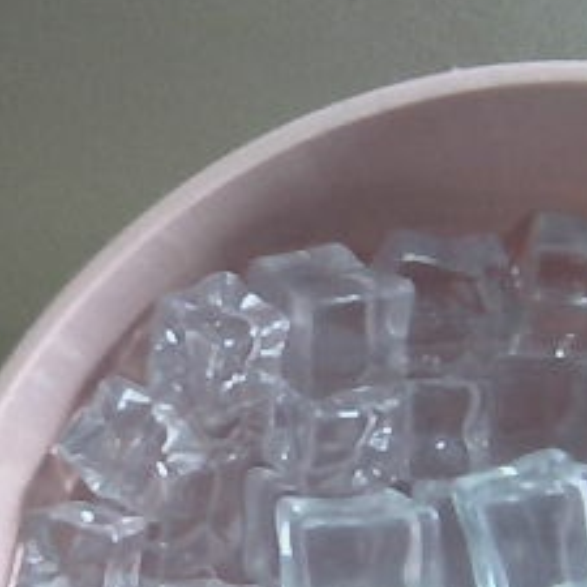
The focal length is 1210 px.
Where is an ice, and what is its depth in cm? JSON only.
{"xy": [345, 306], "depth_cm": 22.4}
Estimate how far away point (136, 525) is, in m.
0.223
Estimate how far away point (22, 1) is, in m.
0.275
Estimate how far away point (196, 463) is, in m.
0.223
